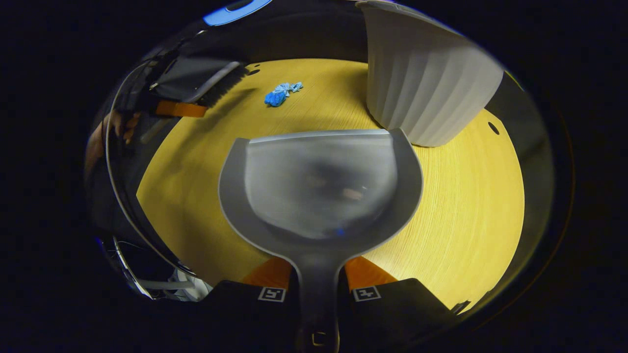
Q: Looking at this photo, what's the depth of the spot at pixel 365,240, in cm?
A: 12.4 centimetres
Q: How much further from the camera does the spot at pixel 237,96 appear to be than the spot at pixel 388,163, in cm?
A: 16.3 centimetres
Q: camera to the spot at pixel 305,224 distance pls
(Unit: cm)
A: 15.6 centimetres
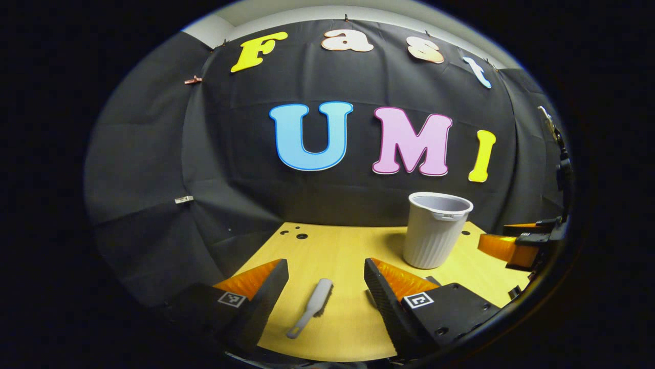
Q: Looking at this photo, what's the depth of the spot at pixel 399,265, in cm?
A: 47.3 centimetres
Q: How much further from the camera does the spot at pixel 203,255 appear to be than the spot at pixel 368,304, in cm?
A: 15.7 centimetres
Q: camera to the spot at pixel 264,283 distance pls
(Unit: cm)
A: 8.9 centimetres
